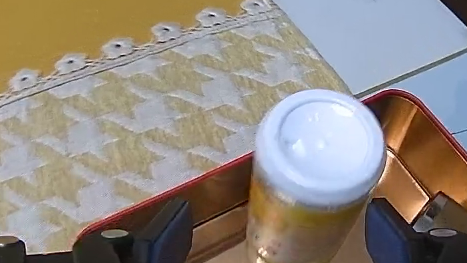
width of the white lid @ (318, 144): 0.04 m
